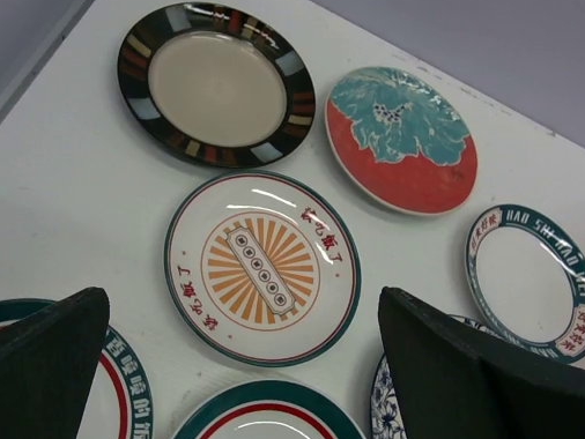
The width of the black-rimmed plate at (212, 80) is 22.1 centimeters.
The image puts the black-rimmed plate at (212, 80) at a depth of 51.8 centimeters.
